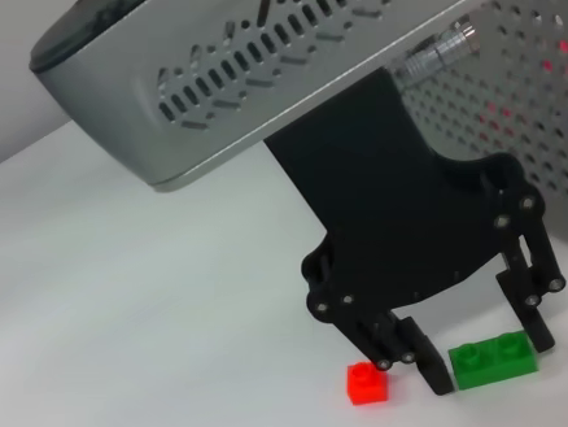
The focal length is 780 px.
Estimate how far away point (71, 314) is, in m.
0.497
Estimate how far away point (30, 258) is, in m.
0.577
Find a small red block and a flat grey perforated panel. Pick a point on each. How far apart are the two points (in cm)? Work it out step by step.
Small red block: at (367, 383), depth ≈ 33.5 cm
Flat grey perforated panel: at (553, 74), depth ≈ 28.8 cm
Offset across the image ≈ 13.2 cm
Depth offset = 33.5 − 28.8 = 4.7 cm
Total distance = √(offset across the image² + depth offset²) = √(13.2² + 4.7²) = 14.0 cm
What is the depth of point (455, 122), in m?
0.378
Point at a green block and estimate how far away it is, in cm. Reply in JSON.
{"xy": [493, 358], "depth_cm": 32.0}
